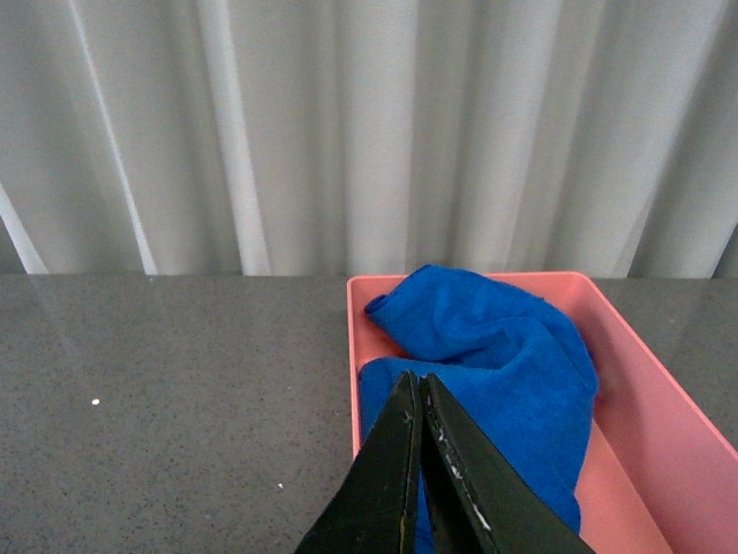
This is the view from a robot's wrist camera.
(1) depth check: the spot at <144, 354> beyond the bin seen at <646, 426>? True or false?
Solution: True.
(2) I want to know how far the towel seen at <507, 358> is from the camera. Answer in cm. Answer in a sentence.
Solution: The towel seen at <507, 358> appears at a camera distance of 39.7 centimeters.
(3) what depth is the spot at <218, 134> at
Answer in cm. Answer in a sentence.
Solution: Relative to the camera, the spot at <218, 134> sits at a depth of 55.2 centimeters.
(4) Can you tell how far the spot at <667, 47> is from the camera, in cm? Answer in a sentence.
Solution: From where the picture was taken, the spot at <667, 47> is about 48.5 centimeters away.
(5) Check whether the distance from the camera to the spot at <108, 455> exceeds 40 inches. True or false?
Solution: False.
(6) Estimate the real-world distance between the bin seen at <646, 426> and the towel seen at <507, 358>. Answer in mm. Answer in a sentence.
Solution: The actual distance between the bin seen at <646, 426> and the towel seen at <507, 358> is close to 118 millimeters.
